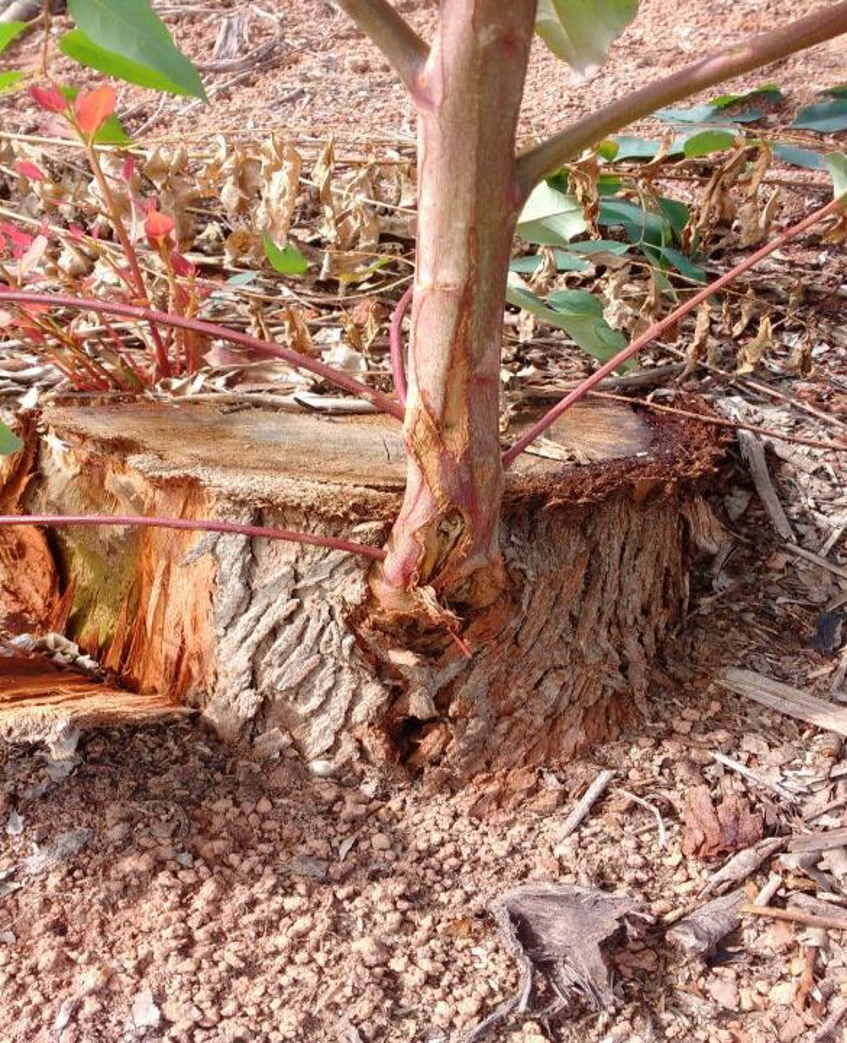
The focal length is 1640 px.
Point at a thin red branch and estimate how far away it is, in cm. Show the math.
Location: (662, 327)
Endpoints: (503, 454), (841, 197)
Span in the image = sqrt((841 - 503)^2 + (454 - 197)^2) = 425 px
Actual span ≈ 16.7 cm
Depth = focal length * actual span / span in the image = 1640 * 16.7 / 425 = 64.4 cm
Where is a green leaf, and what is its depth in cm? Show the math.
Location: (720, 107)
Endpoints: (656, 117), (781, 97)
Span in the image = sqrt((781 - 656)^2 + (117 - 97)^2) = 127 px
Actual span ≈ 7.7 cm
Depth = focal length * actual span / span in the image = 1640 * 7.7 / 127 = 99.4 cm
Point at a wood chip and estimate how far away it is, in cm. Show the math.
Location: (765, 483)
Endpoints: (740, 430), (792, 543)
Span in the image = sqrt((792 - 740)^2 + (543 - 430)^2) = 124 px
Actual span ≈ 6.0 cm
Depth = focal length * actual span / span in the image = 1640 * 6.0 / 124 = 79.4 cm
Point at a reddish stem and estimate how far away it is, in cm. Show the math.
Location: (398, 345)
Endpoints: (400, 404), (410, 287)
Span in the image = sqrt((410 - 400)^2 + (404 - 287)^2) = 117 px
Actual span ≈ 4.8 cm
Depth = focal length * actual span / span in the image = 1640 * 4.8 / 117 = 67.3 cm
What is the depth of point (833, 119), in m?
0.965
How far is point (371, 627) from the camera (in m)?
0.670
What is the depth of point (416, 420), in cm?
61.6
